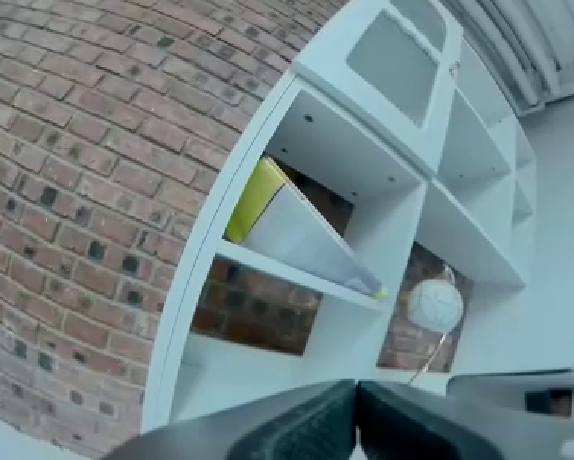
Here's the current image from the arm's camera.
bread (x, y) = Not in view
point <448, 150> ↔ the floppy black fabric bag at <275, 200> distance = No floppy black fabric bag in view
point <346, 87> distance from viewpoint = 0.312 meters
